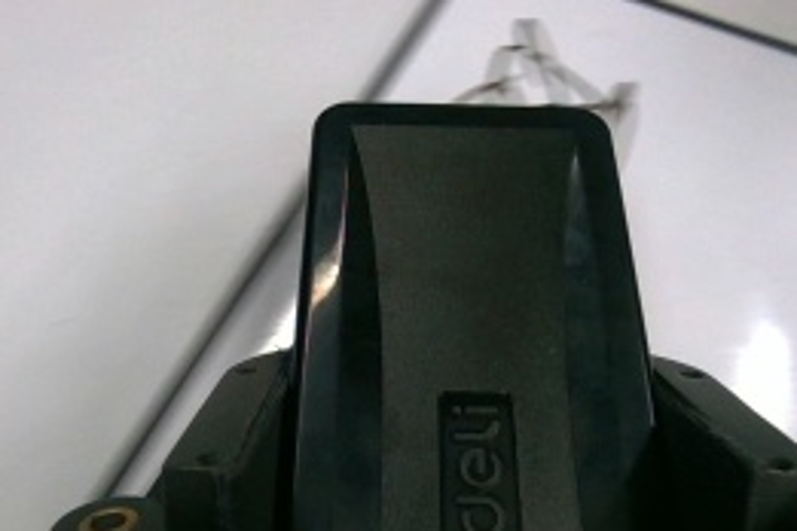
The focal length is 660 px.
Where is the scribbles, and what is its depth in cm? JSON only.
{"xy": [535, 62], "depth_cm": 16.0}
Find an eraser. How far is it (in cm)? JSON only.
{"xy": [474, 373], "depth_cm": 8.0}
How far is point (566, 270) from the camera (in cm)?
8.7
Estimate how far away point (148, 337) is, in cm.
12.8
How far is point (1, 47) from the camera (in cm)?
16.2
